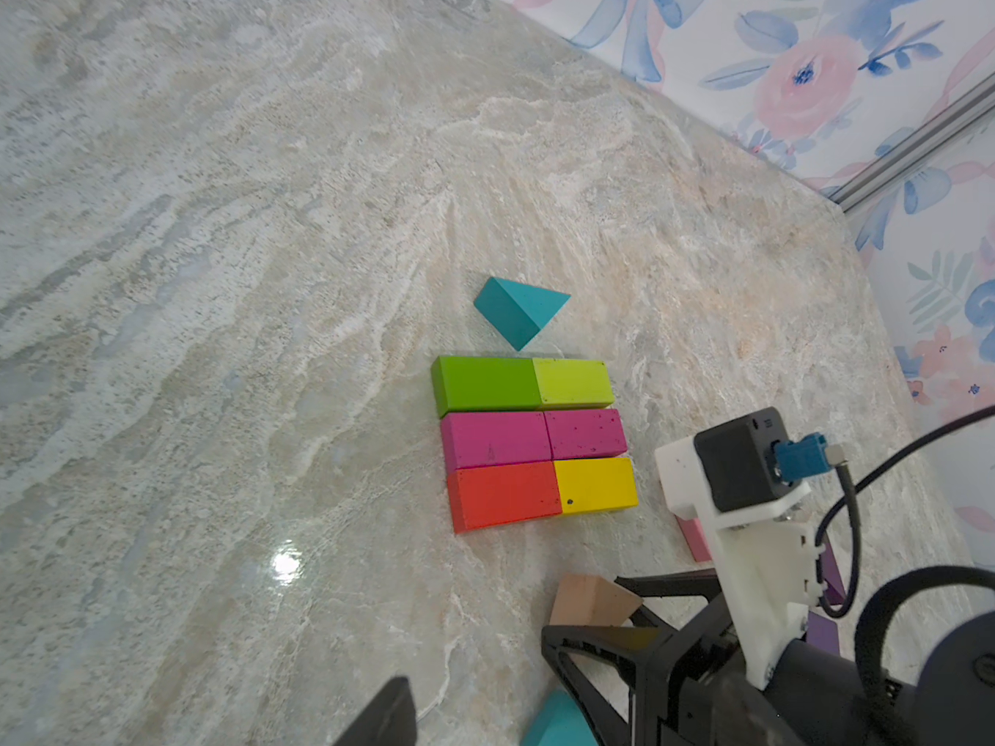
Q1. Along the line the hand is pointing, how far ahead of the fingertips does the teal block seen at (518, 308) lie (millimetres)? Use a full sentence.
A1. In the pointing direction, the distance still to close between the jaws and the teal block seen at (518, 308) is 229 mm.

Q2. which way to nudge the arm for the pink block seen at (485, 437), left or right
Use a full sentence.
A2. To center on the pink block seen at (485, 437), the arm must translate left.

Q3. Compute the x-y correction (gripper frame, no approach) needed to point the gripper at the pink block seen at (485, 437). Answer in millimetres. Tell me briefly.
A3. You'd move 46 mm left and 43 mm down.

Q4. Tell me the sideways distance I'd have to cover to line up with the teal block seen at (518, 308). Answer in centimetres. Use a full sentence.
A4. Centering the tool tip on the teal block seen at (518, 308) calls for a sideways translation of 3.0 cm left.

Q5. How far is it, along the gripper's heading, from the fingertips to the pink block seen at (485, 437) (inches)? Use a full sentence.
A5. Depth-wise, along the approach, the pink block seen at (485, 437) lies in front of the fingers by 6.8 in.

